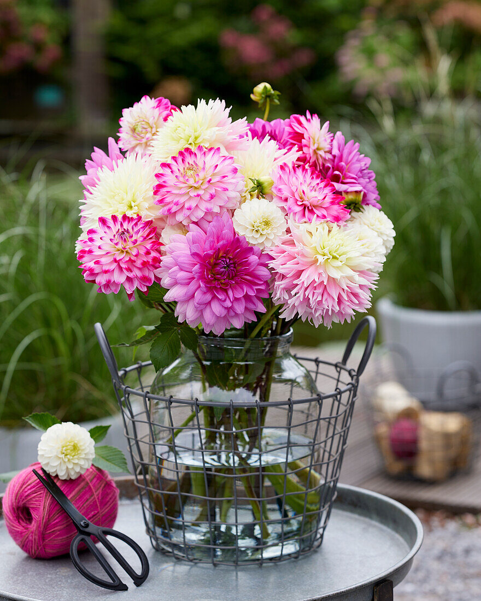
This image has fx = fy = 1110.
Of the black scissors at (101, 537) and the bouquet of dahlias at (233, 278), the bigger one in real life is the bouquet of dahlias.
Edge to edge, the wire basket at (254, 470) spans 0.24 m.
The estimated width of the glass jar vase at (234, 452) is 0.18 m.
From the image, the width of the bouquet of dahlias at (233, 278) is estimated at 0.31 m.
